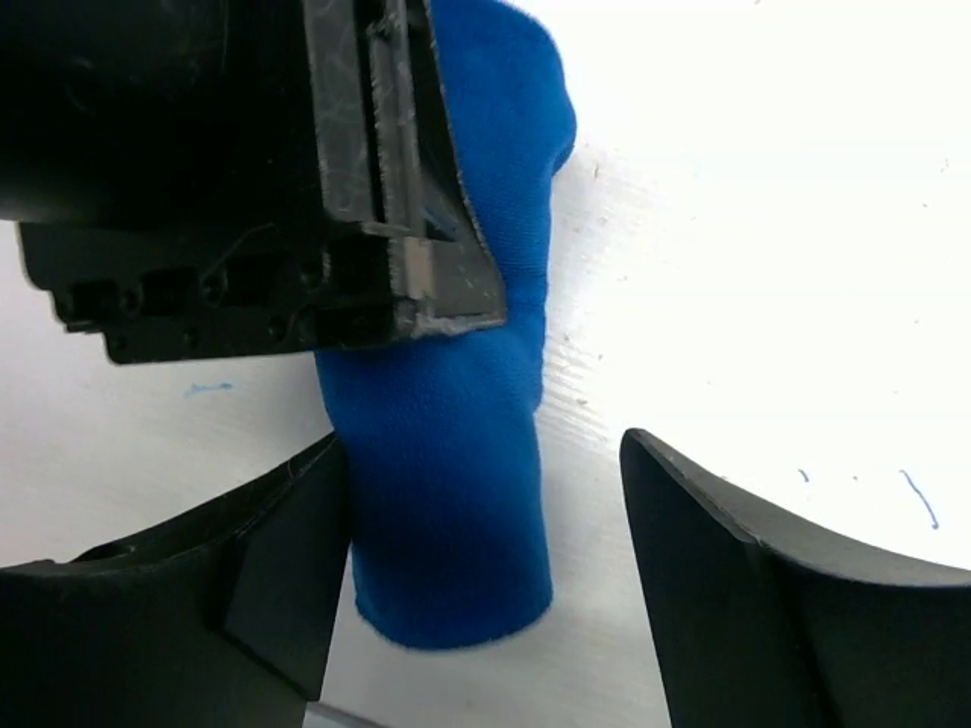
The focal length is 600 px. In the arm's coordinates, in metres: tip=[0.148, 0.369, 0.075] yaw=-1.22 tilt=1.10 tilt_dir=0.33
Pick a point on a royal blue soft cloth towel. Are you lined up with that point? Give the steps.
Royal blue soft cloth towel: pixel (430, 416)
Where the gripper would land if it went straight down: (492, 445)
Gap right in the picture ≈ -0.014 m
Gap up in the picture ≈ 0.005 m
Picture right, in the arm's axes = (cos(yaw), sin(yaw)) = (cos(-1.22), sin(-1.22)) = (0.344, -0.939)
Picture up, in the arm's axes = (-sin(yaw), cos(yaw)) = (0.939, 0.344)
Move = gap right * picture right + gap up * picture up = -0.014 * (0.344, -0.939) + 0.005 * (0.939, 0.344) = (0.000, 0.015) m
New position = tip + move = (0.148, 0.369) + (0.000, 0.015) = (0.148, 0.384) m
Length of the move = sqrt(0.000^2 + 0.015^2) = 0.015 m
Lined up (within 0.02 m)? 0.015 < 0.02, so yes
